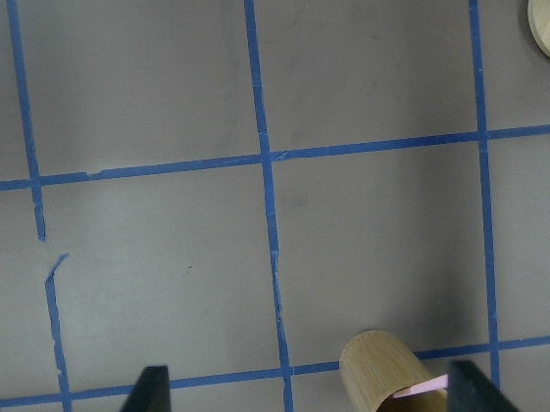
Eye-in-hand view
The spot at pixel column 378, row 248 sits 50.1 cm from the camera.
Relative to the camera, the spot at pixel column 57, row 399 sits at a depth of 49.8 cm.
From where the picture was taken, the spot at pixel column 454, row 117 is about 49.3 cm away.
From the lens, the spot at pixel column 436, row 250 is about 50.4 cm away.
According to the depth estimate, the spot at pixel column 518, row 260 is 50.9 cm from the camera.
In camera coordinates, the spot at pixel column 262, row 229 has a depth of 49.3 cm.
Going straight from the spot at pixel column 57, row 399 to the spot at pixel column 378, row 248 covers 39.2 cm.
